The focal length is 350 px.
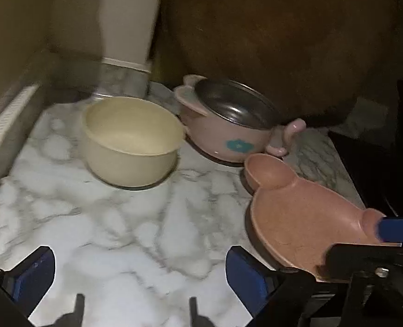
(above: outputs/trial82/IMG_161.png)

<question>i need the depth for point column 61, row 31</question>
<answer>Approx. 452 mm.</answer>
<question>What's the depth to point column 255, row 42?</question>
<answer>Approx. 493 mm.</answer>
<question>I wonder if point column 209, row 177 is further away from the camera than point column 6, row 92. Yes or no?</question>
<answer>Yes.</answer>
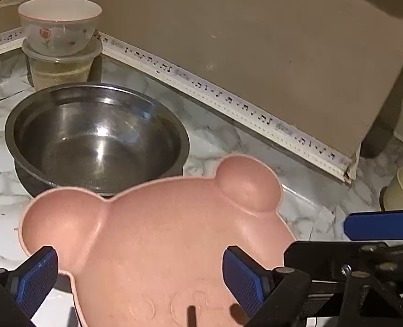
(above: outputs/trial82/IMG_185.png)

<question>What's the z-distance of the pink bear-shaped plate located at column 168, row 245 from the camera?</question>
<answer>Approx. 294 mm.</answer>
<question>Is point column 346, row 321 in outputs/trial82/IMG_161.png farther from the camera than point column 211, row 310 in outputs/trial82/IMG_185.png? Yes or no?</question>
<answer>No.</answer>
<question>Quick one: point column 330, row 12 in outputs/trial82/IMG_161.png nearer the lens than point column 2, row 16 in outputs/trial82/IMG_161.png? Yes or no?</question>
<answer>No.</answer>
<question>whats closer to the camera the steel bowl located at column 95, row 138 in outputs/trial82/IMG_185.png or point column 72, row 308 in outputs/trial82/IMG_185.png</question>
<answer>Point column 72, row 308 in outputs/trial82/IMG_185.png.</answer>
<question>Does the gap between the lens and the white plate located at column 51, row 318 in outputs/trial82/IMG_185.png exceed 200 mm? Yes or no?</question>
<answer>Yes.</answer>
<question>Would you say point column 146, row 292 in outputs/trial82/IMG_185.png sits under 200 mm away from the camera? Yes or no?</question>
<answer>No.</answer>
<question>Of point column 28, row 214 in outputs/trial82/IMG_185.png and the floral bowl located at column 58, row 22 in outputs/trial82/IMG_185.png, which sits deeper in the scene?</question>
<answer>The floral bowl located at column 58, row 22 in outputs/trial82/IMG_185.png.</answer>
